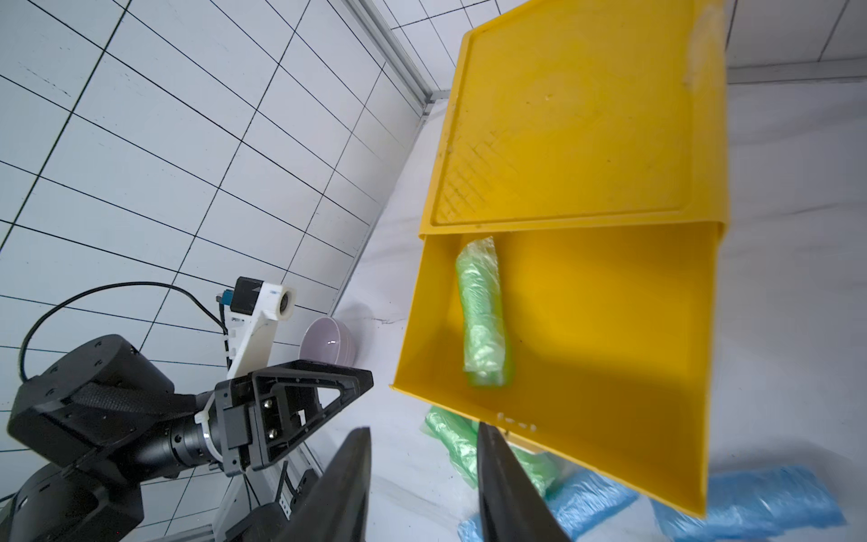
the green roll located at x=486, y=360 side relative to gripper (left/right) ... right
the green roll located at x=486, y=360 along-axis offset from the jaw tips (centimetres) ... 11.2
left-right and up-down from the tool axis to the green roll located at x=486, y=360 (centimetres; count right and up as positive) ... [4.6, -6.8]
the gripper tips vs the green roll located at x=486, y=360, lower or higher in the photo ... lower
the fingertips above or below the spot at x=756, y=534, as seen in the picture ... above
